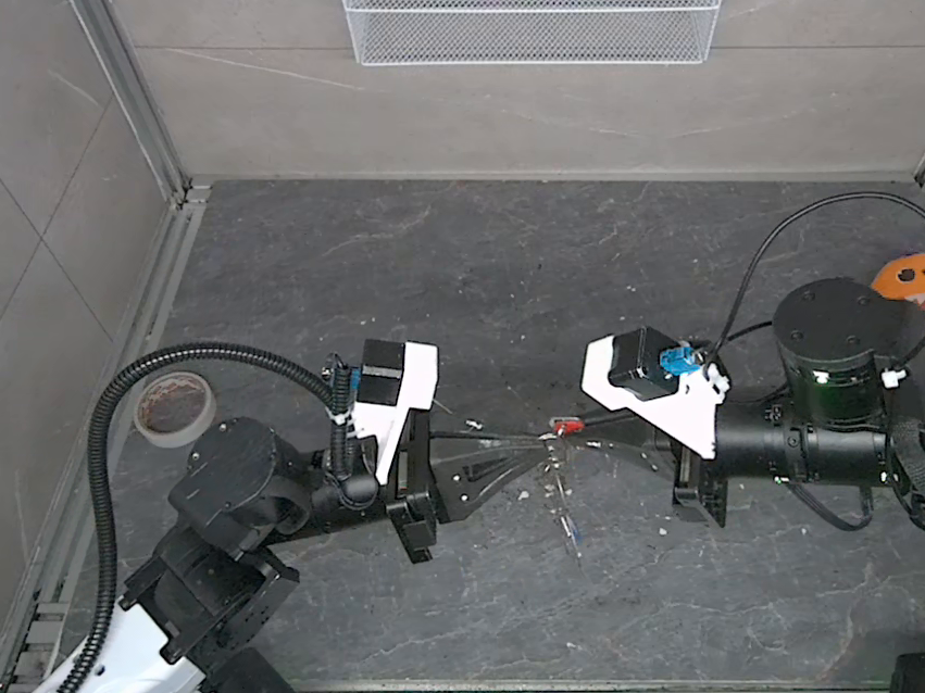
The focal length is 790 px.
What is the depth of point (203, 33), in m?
1.064
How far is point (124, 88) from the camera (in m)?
1.087
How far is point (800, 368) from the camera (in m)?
0.397
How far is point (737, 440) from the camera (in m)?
0.458
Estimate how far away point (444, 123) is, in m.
1.183
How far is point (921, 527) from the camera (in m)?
0.397
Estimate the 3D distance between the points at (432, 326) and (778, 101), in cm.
60.0
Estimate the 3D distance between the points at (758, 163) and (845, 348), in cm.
90.0
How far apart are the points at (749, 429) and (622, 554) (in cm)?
47.0
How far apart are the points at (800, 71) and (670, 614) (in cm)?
73.0
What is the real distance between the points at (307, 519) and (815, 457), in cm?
32.4
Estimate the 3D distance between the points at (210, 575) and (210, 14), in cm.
76.4
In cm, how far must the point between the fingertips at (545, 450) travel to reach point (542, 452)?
0.4
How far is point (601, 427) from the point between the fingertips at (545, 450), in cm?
5.8
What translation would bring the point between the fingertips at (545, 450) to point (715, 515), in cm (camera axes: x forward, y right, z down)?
-6.8, 10.1, 2.2
